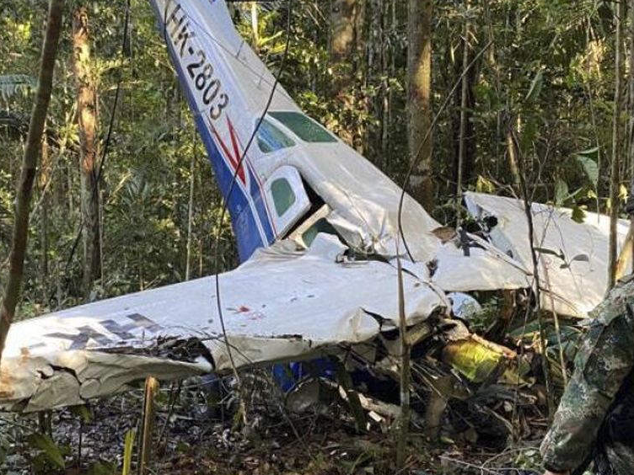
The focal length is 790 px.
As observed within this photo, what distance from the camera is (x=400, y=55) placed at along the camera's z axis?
12.6 m

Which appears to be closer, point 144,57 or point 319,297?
point 319,297

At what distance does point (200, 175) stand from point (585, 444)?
31.3 feet

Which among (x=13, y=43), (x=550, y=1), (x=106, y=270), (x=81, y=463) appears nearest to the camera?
(x=81, y=463)

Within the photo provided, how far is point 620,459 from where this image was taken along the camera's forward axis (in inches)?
99.8

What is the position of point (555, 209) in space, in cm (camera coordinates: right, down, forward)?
(155, -18, 530)

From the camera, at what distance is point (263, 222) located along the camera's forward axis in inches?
264

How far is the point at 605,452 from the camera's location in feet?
8.49

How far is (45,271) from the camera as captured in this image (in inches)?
355

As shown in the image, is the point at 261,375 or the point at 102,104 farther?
the point at 102,104

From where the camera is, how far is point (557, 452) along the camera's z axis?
2.49 metres

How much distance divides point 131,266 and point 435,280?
279 inches

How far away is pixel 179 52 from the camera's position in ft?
26.8

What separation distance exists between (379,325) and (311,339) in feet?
1.54

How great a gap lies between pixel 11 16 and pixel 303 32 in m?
5.19

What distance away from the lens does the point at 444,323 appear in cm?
495

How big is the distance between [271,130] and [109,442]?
3.04m

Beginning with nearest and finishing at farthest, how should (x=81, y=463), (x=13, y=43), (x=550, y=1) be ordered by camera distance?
(x=81, y=463), (x=550, y=1), (x=13, y=43)

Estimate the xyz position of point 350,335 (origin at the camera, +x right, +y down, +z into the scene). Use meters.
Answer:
(0.19, 0.57, 4.58)

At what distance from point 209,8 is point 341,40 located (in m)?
2.97

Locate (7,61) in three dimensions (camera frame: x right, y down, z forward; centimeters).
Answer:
(-644, -367, 1596)

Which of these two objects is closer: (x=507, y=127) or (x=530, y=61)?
(x=507, y=127)

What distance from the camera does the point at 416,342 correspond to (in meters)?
4.87
